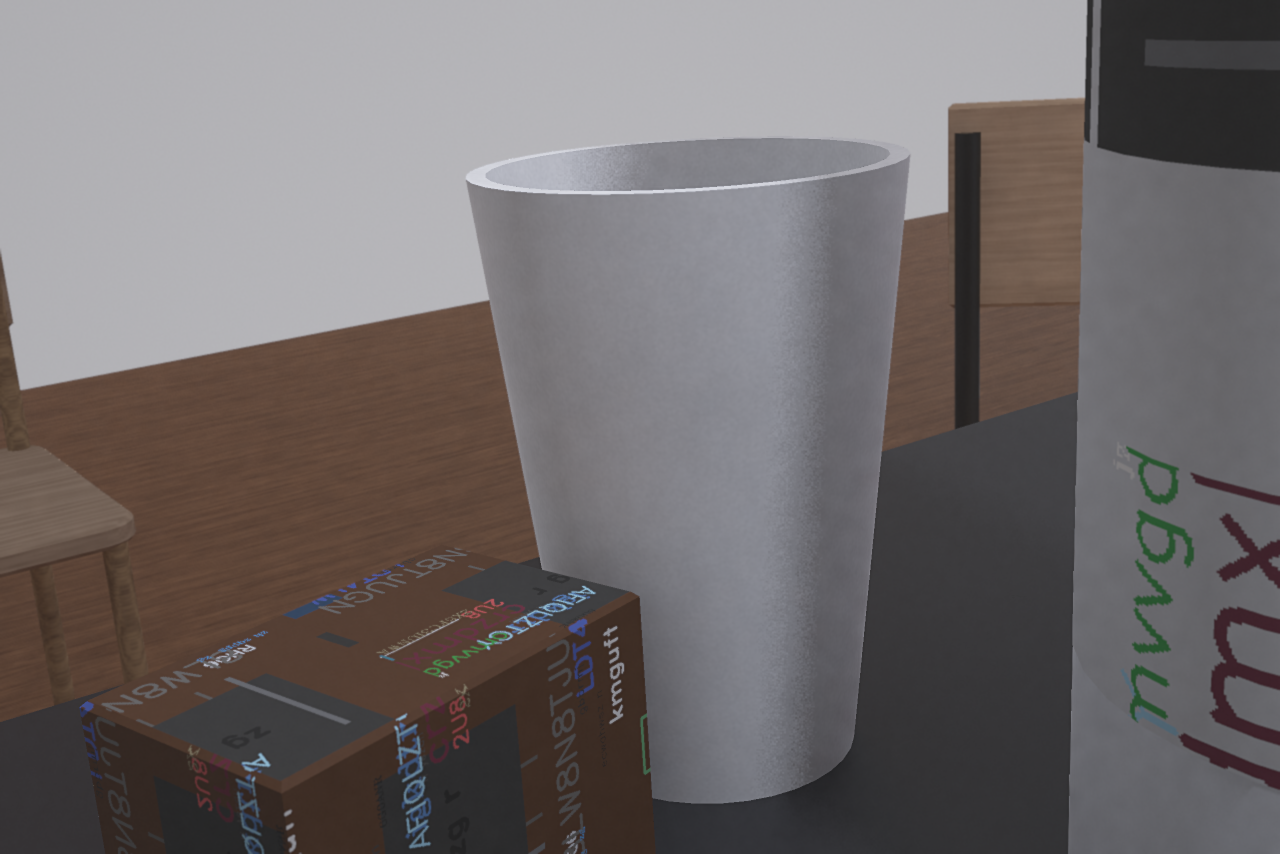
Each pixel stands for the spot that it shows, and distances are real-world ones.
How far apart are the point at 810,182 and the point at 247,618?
8.218 ft

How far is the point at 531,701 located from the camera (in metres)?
0.196

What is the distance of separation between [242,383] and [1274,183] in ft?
13.768

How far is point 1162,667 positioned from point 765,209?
0.079 m

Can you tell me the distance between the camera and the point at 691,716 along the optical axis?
237 mm

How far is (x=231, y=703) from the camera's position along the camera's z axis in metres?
0.184

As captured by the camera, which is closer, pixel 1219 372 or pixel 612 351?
pixel 1219 372

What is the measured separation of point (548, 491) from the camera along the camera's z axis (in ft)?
0.773

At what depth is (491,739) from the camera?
190mm

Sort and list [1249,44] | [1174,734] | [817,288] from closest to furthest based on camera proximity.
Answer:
[1249,44]
[1174,734]
[817,288]

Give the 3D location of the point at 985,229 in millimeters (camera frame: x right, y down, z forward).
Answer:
(377, -216, 1674)

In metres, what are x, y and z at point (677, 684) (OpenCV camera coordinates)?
(0.006, 0.039, 0.235)

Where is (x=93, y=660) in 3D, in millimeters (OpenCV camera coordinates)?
(-877, 375, 2461)

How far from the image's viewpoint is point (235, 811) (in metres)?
0.171

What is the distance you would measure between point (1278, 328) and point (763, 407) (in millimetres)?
82

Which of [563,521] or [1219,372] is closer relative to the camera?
[1219,372]

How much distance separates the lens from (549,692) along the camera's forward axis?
19.8 cm

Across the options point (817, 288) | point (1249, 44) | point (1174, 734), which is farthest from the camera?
point (817, 288)

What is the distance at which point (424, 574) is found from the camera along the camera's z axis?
0.221 metres

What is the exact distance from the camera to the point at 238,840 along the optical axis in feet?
0.566

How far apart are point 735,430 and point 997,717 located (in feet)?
0.272

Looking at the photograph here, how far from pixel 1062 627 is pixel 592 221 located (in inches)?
5.60

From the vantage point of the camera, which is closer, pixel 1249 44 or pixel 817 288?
pixel 1249 44
